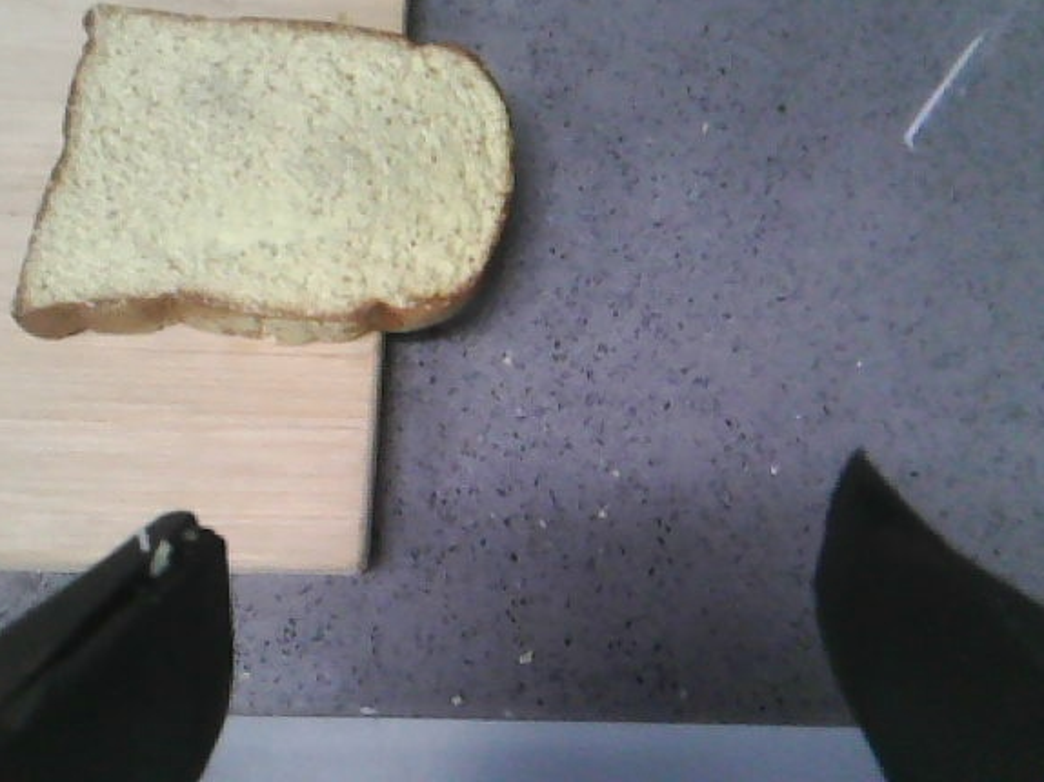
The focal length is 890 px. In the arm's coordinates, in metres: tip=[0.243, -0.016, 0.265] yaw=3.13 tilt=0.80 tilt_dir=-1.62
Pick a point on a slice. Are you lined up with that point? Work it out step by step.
Slice: pixel (284, 180)
Going straight down, the gripper lands at: (501, 670)
Offset right in the picture: about -0.068 m
Offset up in the picture: about 0.142 m
Picture right, in the arm's axes = (cos(yaw), sin(yaw)) = (cos(3.13), sin(3.13)) = (-1.000, 0.012)
Picture up, in the arm's axes = (-sin(yaw), cos(yaw)) = (-0.012, -1.000)
Move = offset right * picture right + offset up * picture up = -0.068 * (-1.000, 0.012) + 0.142 * (-0.012, -1.000) = (0.066, -0.143) m
New position = tip + move = (0.243, -0.016) + (0.066, -0.143) = (0.309, -0.159) m
Length of the move = sqrt(0.066^2 + (-0.143)^2) = 0.157 m
Lined up (within 0.02 m)? 0.157 >= 0.02, so no
